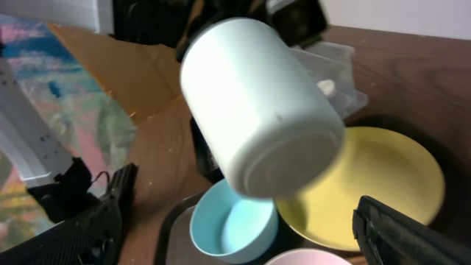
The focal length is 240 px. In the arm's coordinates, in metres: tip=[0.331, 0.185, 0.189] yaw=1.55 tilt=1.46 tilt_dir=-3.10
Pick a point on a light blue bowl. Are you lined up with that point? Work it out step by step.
Light blue bowl: pixel (234, 220)
Spot straight below the gripper: below the picture
Gap right in the picture ≈ -0.102 m
Gap up in the picture ≈ 0.170 m
Picture right, in the arm's axes = (cos(yaw), sin(yaw)) = (cos(1.55), sin(1.55)) = (0.021, 1.000)
Picture up, in the arm's axes = (-sin(yaw), cos(yaw)) = (-1.000, 0.021)
Move = gap right * picture right + gap up * picture up = -0.102 * (0.021, 1.000) + 0.170 * (-1.000, 0.021) = (-0.172, -0.098) m
Goal = tip + move = (0.331, 0.185) + (-0.172, -0.098) = (0.159, 0.087) m
Distance to move = sqrt((-0.172)^2 + (-0.098)^2) = 0.198 m
Lined up (within 0.02 m)? 0.198 >= 0.02, so no
